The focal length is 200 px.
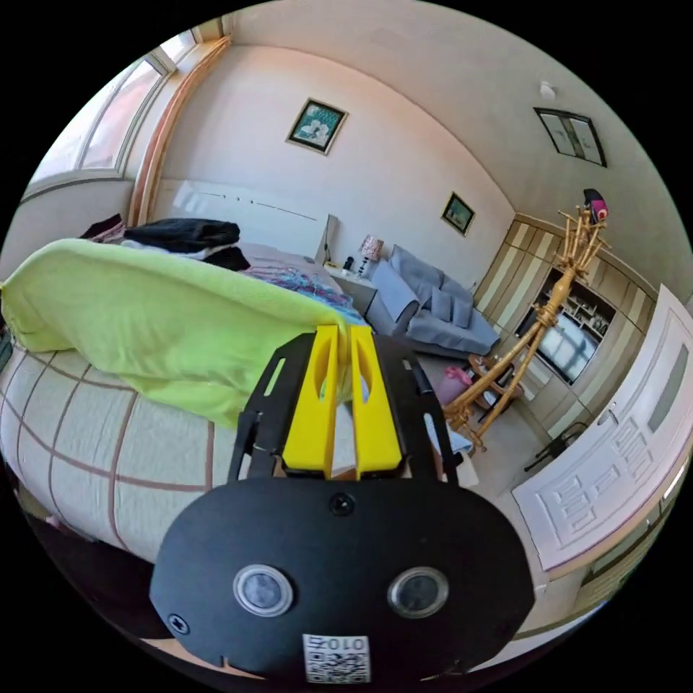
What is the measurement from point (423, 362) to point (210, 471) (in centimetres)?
203.4

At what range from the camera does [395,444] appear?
0.065 meters

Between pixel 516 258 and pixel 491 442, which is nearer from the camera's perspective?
pixel 491 442

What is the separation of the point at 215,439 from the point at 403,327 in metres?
1.631

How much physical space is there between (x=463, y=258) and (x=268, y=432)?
322.5 cm

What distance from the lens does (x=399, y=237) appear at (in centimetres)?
202.1

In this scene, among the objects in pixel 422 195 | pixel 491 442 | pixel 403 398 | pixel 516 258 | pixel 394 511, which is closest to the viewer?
pixel 394 511

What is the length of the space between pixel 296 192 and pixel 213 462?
205.6 cm

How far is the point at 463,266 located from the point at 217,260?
308.9 centimetres

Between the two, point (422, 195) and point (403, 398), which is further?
point (422, 195)

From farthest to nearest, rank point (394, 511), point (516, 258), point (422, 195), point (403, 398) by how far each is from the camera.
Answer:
1. point (516, 258)
2. point (422, 195)
3. point (403, 398)
4. point (394, 511)

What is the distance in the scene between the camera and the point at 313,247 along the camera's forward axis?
1770 millimetres

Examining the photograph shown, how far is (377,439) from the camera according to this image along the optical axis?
0.066 metres

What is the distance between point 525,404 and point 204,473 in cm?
325.9

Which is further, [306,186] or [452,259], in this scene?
[452,259]

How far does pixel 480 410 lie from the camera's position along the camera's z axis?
1662 mm

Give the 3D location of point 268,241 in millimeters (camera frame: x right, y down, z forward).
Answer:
(-729, -1021, 1614)

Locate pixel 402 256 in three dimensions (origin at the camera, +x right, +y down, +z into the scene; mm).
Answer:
(580, -1012, 1949)

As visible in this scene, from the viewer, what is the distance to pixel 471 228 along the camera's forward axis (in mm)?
2176

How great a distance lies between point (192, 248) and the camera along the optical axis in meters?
0.303

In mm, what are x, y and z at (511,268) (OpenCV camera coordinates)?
(2547, -1298, 2358)

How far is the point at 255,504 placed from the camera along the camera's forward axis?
4.2 centimetres

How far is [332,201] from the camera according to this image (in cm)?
161.8
